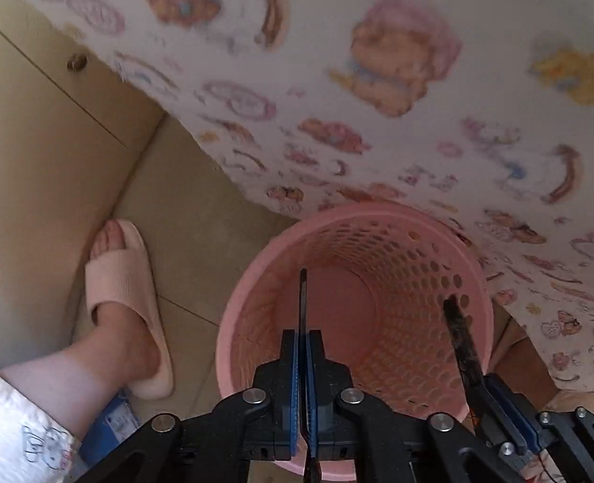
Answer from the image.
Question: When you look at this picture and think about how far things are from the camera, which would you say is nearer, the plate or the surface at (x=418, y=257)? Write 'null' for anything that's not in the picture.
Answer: null

Question: Tell me the distance from the viewpoint to the pale slipper. Report lengths in mm. A rough figure will do. Write 'null' for anything that's not in the picture.
Answer: 327

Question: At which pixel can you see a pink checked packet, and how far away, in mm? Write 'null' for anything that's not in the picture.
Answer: null

